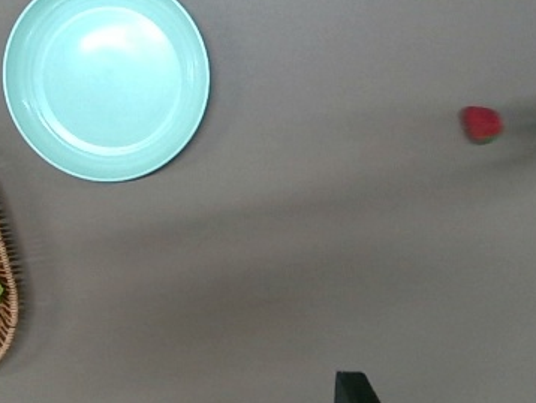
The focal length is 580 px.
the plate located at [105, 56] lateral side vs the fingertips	Left.
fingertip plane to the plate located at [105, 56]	41.4 cm.
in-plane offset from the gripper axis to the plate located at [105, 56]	Left by 8.5 cm, up by 13.1 cm.
